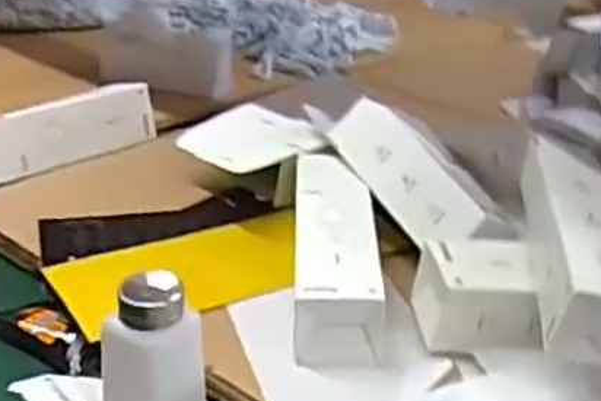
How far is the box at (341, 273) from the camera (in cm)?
75.3
